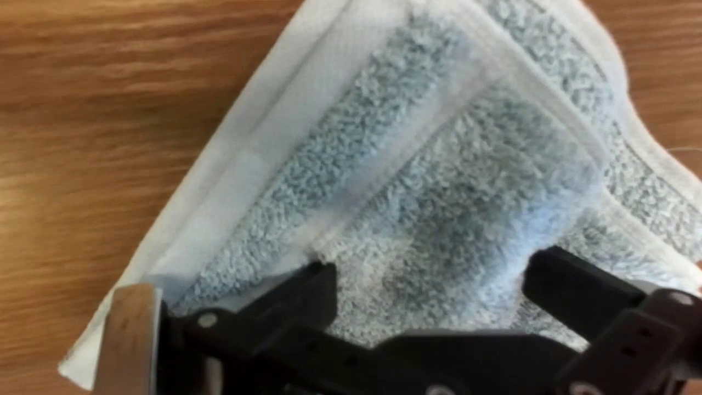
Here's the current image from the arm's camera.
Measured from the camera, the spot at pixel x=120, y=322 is 3.8 inches away.
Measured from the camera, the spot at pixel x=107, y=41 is 4.1 inches away.
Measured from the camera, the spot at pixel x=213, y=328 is 3.6 inches away.
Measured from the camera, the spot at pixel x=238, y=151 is 4.7 inches away.
